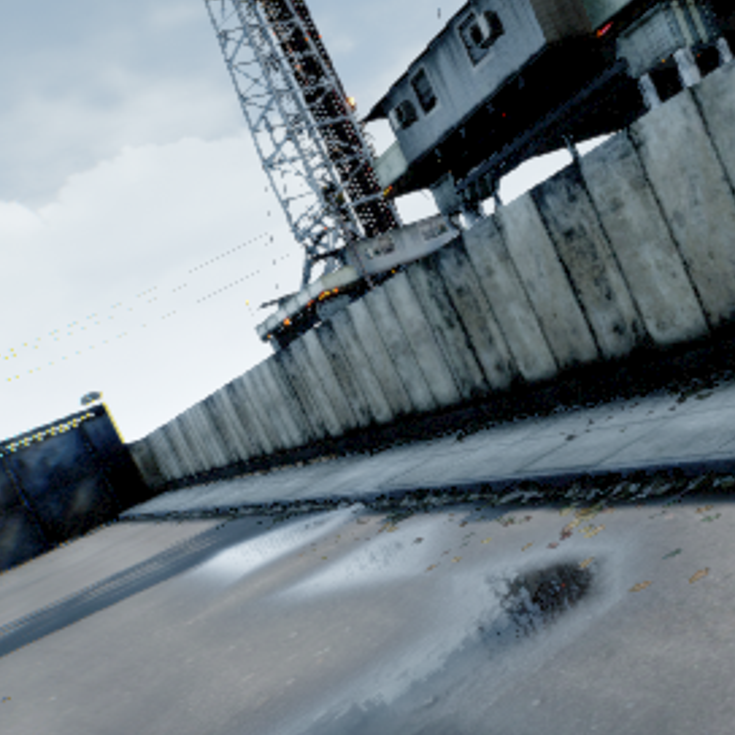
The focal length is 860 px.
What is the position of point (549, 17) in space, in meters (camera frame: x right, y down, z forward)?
(3.62, -6.84, 16.61)

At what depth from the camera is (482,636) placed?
6.30m

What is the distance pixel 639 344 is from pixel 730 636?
8036 millimetres

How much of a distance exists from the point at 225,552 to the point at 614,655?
526 inches

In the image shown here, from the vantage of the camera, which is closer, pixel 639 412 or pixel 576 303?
pixel 639 412

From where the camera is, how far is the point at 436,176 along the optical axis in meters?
24.1

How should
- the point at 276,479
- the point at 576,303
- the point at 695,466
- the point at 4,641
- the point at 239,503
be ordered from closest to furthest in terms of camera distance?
the point at 695,466, the point at 576,303, the point at 4,641, the point at 239,503, the point at 276,479

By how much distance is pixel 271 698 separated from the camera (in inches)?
288

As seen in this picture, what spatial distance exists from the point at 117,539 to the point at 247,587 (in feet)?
79.7

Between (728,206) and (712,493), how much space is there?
4.26 metres

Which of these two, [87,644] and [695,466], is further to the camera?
[87,644]

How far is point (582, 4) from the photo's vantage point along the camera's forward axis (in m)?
17.0

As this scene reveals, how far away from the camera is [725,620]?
461 cm

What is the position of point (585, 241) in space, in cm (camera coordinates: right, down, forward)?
(318, -183, 1220)

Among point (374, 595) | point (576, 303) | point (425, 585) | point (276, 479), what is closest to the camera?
point (425, 585)

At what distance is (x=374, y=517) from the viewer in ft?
44.6

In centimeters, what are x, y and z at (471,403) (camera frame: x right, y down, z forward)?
(215, 72, 1719)

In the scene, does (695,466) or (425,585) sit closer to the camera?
(695,466)

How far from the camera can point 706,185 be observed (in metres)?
9.78

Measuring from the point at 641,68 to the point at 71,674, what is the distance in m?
14.1

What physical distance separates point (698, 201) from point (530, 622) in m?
6.20

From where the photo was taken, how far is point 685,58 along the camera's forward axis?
1536 centimetres

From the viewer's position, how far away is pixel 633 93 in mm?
23008
